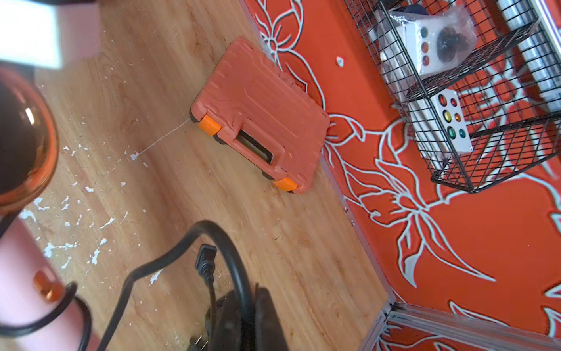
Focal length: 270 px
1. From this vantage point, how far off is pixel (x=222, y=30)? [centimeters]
Depth: 53.8cm.
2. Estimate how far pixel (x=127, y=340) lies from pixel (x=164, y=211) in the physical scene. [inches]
It comes to 6.6in.
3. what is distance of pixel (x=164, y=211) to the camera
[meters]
Somewhere near 0.416m.
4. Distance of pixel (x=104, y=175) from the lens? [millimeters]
It's 371mm away.
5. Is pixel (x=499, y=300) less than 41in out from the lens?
yes
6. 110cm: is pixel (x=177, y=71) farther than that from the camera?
no
